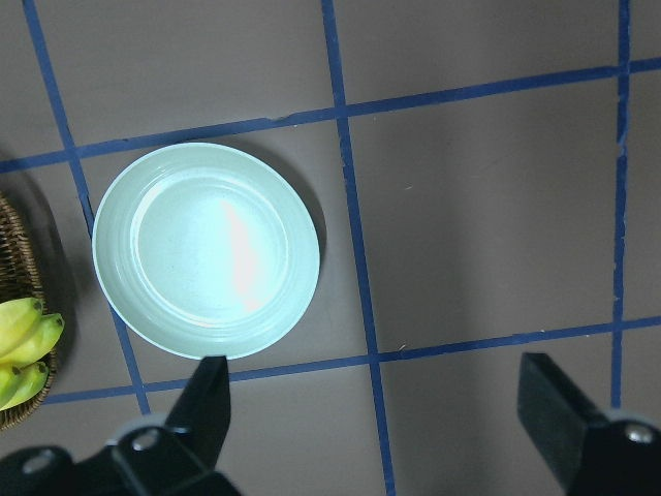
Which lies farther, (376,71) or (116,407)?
(116,407)

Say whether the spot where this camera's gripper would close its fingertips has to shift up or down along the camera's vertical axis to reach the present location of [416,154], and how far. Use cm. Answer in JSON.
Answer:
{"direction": "up", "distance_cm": 11.9}

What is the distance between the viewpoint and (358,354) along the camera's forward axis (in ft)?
1.569

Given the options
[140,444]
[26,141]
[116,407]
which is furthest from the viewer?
[116,407]

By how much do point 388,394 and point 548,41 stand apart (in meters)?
0.355

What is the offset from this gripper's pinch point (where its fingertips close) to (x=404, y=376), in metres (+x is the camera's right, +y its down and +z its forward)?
(0.054, 0.092, 0.326)

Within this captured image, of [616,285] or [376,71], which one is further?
[616,285]

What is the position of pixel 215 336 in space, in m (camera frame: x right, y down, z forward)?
(-0.117, 0.085, 0.458)

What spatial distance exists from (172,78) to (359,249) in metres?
0.219

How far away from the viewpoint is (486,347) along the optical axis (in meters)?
0.477

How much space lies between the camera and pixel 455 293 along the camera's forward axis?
461 mm

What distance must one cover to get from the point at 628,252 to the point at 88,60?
1.669ft

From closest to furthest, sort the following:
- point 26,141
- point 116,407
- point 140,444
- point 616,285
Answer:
1. point 140,444
2. point 26,141
3. point 616,285
4. point 116,407

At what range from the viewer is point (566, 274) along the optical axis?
45.5cm

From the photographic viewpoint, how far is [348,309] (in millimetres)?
464

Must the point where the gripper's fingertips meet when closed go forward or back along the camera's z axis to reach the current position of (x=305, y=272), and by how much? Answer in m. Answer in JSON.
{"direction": "forward", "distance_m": 0.277}

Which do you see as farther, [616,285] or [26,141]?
[616,285]

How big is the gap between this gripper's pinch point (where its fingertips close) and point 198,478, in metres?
0.087

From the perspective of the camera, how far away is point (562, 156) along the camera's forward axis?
0.424 m

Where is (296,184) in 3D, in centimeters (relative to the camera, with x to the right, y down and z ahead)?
(-3.7, -5.5, 43.1)

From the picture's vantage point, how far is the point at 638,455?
92 mm

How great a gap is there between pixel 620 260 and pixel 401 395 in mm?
246

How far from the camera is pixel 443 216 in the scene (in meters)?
0.439

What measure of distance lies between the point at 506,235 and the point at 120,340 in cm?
38.4

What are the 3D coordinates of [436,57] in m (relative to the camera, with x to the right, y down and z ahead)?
(0.081, -0.158, 0.402)

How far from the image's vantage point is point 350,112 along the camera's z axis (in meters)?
0.414

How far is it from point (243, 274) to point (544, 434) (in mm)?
351
